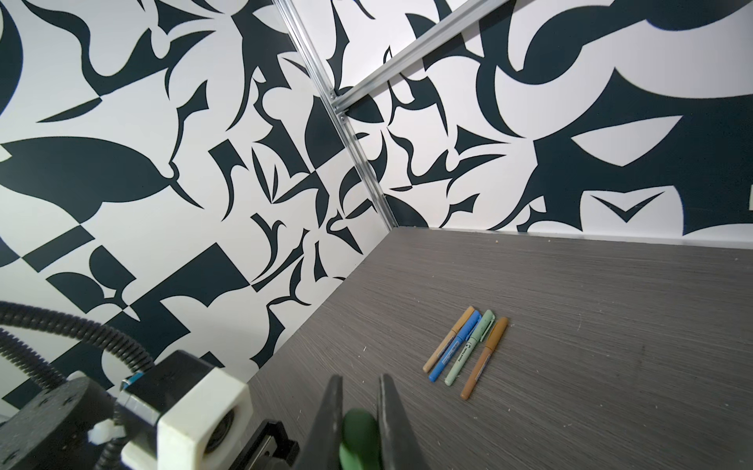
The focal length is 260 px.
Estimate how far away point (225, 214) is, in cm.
65.8
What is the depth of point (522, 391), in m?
0.340
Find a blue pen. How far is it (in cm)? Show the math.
Pixel: (461, 338)
Edges: (431, 380), (479, 313)
Apparent size = √((479 - 431)² + (380 - 313)²) = 82 px
Real size ≈ 13.5 cm
Depth = focal length × real size / apparent size = 260 × 13.5 / 82 = 42.8 cm
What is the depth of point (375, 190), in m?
0.892
